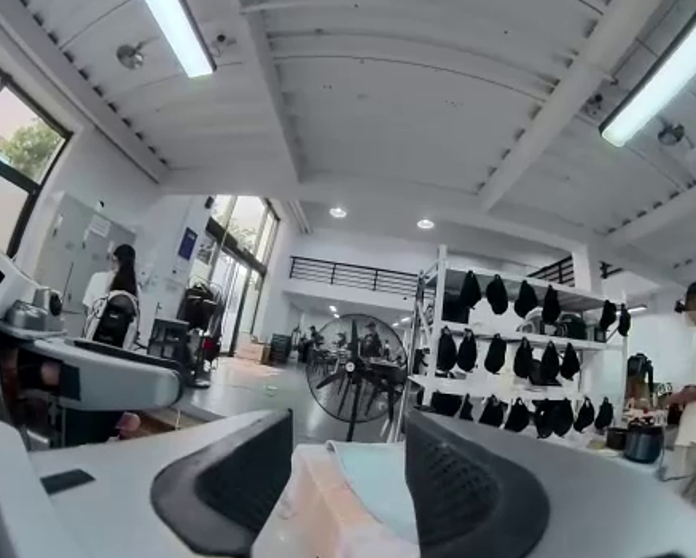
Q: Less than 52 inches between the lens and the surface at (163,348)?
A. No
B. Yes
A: A.
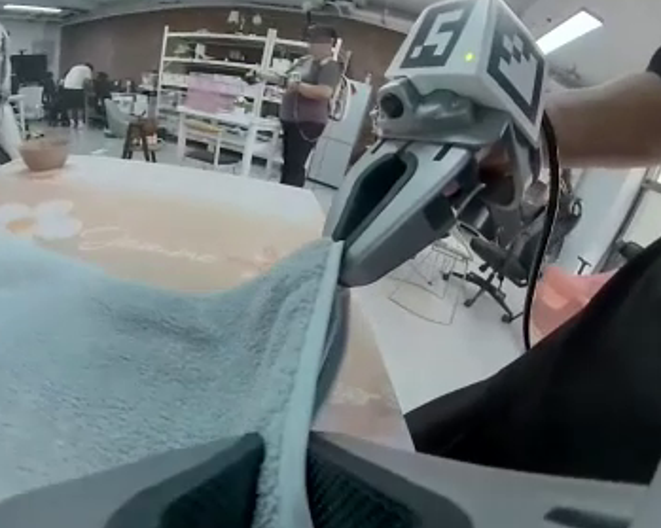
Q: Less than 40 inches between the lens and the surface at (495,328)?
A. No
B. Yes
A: A.
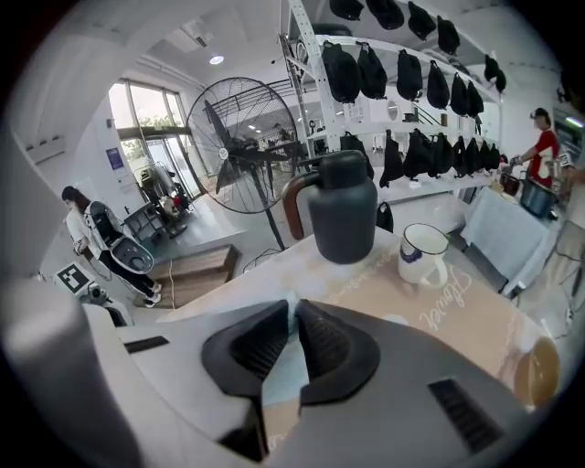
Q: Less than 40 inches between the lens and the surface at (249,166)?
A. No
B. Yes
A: B.
